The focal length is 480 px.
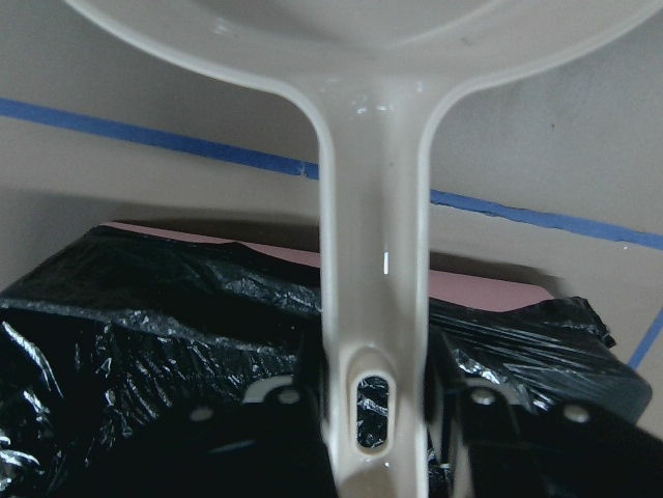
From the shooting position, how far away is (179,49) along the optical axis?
149mm

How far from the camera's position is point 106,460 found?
0.09 m

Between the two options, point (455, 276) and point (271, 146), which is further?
point (455, 276)

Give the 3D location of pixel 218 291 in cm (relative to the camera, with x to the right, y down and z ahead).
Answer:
(-5.9, 2.2, 24.2)

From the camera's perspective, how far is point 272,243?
0.30 m

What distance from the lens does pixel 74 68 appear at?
0.26 metres

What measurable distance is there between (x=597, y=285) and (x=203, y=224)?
0.862 ft

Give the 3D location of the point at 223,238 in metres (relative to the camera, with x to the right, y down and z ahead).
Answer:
(-0.071, -0.006, 0.300)

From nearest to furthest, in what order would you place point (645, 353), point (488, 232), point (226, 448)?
1. point (226, 448)
2. point (488, 232)
3. point (645, 353)

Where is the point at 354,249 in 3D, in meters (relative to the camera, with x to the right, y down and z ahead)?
(0.006, 0.001, 0.145)

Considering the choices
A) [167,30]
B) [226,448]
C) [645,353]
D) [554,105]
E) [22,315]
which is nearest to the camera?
[226,448]

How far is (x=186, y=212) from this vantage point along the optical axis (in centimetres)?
29.3

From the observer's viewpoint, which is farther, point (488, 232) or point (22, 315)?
point (488, 232)

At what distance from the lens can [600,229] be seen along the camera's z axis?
12.13 inches

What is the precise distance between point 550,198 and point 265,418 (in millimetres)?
257

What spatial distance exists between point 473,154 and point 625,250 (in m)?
0.13

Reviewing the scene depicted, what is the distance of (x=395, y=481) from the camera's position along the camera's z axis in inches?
5.92

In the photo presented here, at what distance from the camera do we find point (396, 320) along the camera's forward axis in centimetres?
14.6

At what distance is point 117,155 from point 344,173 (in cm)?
18.9

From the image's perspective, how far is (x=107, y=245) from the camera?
250mm

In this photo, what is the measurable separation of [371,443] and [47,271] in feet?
0.61

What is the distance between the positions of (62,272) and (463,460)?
0.728 feet

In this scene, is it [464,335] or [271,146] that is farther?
[271,146]
